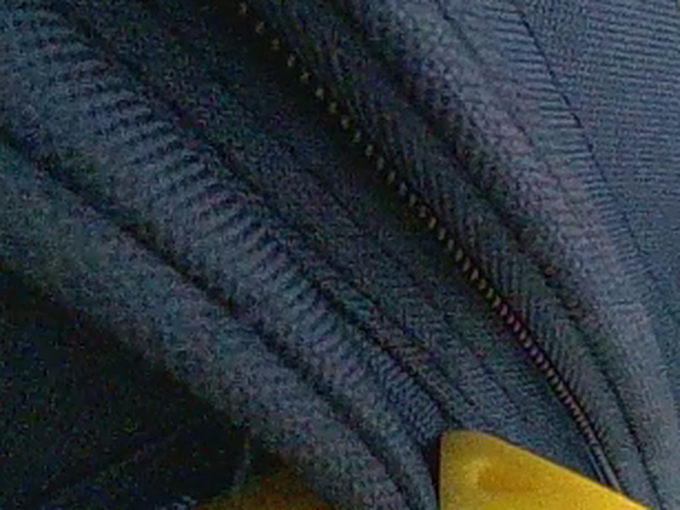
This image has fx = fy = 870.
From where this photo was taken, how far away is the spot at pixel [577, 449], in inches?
Around 3.8 inches.
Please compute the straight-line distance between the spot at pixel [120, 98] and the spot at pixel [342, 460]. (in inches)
Estimated: 1.2 inches.
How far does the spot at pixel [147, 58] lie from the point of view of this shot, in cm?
It's about 6.0 centimetres away.
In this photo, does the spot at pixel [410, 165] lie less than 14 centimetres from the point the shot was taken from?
yes
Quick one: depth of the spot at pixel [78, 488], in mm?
78 millimetres, roughly.
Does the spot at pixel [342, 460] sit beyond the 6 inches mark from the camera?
no
